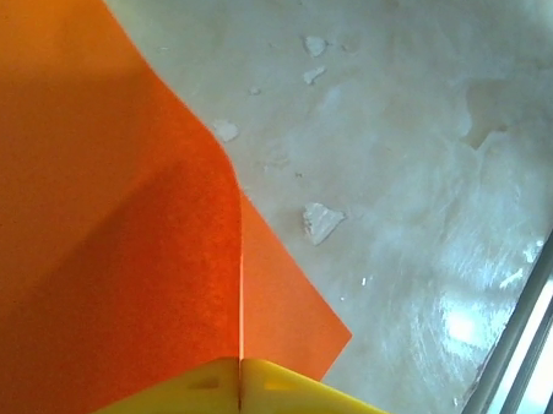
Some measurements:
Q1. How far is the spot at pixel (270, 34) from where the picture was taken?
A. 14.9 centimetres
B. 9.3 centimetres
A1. A

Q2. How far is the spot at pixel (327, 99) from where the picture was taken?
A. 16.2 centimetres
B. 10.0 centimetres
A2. A

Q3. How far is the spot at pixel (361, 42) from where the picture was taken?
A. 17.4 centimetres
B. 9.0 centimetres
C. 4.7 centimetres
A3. A

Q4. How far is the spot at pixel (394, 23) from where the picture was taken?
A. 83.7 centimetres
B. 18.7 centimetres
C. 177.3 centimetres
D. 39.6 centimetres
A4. B

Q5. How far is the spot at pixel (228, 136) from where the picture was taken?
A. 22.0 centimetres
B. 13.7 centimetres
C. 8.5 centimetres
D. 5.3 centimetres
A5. B

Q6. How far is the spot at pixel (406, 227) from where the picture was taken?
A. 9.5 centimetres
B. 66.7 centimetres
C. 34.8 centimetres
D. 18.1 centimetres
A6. D

